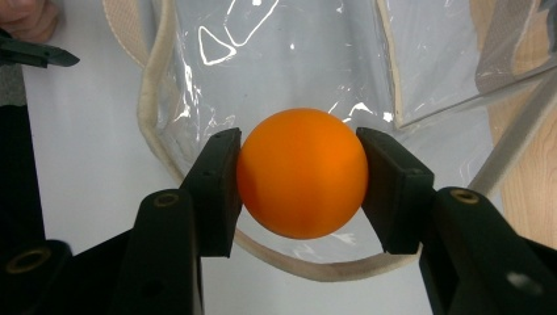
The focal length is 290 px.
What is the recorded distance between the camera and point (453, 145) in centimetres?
31.3

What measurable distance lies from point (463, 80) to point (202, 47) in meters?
0.290

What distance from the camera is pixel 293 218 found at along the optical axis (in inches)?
3.41

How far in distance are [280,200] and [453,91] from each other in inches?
12.29

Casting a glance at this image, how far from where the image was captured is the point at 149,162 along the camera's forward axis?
0.306 metres

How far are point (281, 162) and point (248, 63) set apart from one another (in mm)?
248

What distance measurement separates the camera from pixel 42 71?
0.306m

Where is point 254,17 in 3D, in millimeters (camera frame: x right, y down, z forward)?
(-26, -153, 311)

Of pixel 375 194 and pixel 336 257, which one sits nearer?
pixel 375 194

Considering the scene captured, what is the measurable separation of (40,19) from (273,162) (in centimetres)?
31.9

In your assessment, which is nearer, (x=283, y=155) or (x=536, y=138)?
(x=283, y=155)

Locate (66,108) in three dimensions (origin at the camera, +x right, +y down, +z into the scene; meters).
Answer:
(-0.228, -0.053, 0.305)

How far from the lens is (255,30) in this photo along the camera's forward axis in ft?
1.020

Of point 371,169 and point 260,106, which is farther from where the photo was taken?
point 260,106

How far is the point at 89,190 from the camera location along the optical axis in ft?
0.996

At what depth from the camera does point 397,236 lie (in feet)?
0.268

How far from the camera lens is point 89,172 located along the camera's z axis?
30.4cm

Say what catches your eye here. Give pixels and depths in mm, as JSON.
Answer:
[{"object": "orange ball", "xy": [301, 172], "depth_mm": 84}]
